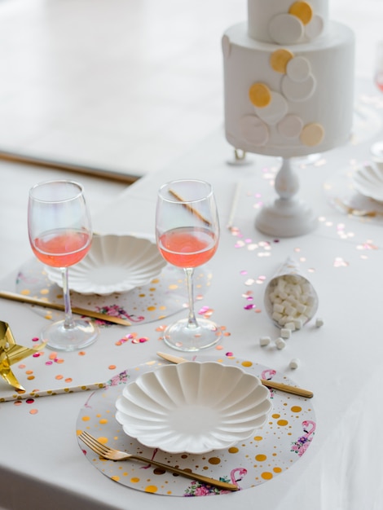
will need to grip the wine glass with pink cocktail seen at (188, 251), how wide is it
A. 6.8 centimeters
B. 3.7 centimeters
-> A
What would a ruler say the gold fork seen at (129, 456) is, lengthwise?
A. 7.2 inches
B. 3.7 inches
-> A
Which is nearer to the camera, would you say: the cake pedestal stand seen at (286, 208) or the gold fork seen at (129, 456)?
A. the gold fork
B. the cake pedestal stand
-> A
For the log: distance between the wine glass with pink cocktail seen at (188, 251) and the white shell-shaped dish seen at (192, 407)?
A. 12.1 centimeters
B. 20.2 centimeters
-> B
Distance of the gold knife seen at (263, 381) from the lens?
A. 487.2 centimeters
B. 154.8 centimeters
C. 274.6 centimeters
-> B
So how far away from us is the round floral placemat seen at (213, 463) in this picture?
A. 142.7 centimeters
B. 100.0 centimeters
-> A
